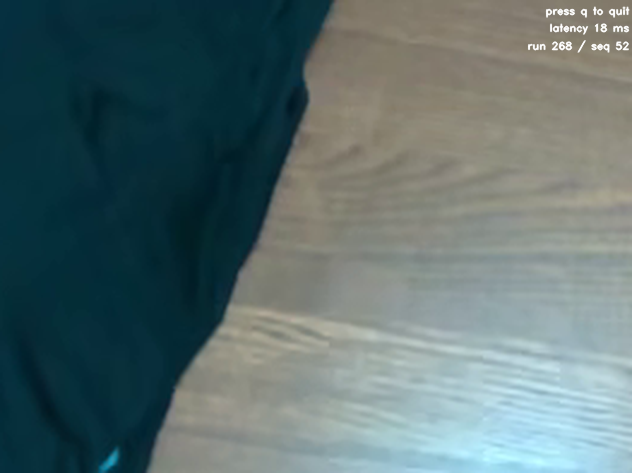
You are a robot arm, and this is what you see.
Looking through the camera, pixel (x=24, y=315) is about 425 millimetres away.
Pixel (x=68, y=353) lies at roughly 420 millimetres from the camera.
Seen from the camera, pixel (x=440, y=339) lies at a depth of 451 millimetres.
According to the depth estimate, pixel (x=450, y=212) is 490 millimetres from the camera.
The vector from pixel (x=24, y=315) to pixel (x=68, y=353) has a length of 29 millimetres.
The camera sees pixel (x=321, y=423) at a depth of 431 millimetres.
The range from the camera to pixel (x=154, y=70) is 497 millimetres.
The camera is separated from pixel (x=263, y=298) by 465 millimetres.
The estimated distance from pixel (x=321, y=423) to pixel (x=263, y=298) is 81 millimetres.
